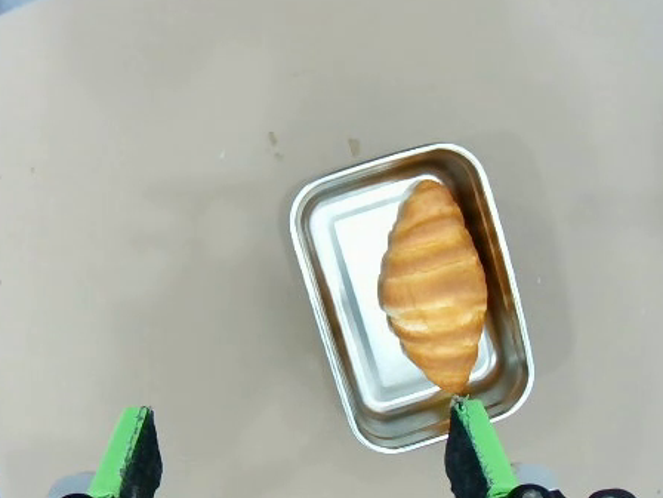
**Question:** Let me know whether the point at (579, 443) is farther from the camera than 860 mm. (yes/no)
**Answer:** No

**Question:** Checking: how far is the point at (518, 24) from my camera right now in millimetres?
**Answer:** Around 373 mm

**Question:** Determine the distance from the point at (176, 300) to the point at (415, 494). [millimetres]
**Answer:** Around 239 mm

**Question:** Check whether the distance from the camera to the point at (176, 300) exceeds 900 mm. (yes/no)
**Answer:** No

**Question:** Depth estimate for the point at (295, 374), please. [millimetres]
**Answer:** Around 383 mm

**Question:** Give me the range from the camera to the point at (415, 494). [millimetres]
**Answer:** Around 391 mm

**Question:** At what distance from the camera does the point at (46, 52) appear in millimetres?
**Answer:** Around 363 mm

